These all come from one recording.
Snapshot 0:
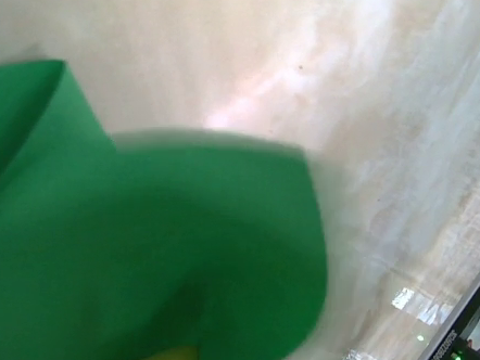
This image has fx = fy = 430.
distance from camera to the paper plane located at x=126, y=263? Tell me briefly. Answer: That's 7.4 centimetres.
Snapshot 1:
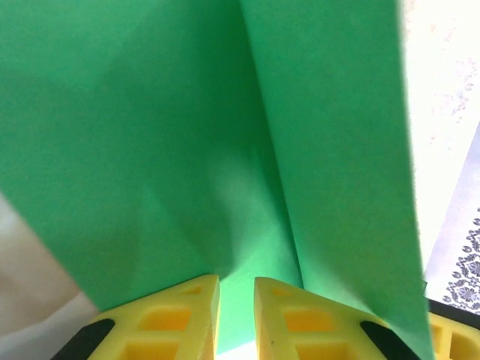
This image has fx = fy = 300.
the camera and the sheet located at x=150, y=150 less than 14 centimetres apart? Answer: yes
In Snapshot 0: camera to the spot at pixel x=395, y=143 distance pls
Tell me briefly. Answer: The spot at pixel x=395, y=143 sits about 15.3 centimetres away.
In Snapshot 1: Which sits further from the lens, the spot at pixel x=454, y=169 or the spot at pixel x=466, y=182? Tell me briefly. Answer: The spot at pixel x=466, y=182 is the farther one.
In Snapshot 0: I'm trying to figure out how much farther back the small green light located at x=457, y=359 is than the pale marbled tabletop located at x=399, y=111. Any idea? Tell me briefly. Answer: It's 25.3 centimetres farther away.
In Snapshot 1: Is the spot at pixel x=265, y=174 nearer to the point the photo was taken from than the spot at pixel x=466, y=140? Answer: yes
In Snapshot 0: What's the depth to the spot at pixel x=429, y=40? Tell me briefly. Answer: I'd estimate 14.3 centimetres.
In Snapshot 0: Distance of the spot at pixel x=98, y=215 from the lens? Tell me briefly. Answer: 6.7 centimetres or so.
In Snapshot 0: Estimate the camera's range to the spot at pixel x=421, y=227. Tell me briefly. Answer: Close to 22.0 centimetres.
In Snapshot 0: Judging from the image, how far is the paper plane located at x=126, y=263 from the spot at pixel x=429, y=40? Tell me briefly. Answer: Straight line: 12.0 centimetres.
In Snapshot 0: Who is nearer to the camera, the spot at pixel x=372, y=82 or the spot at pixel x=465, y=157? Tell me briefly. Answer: The closer one is the spot at pixel x=372, y=82.
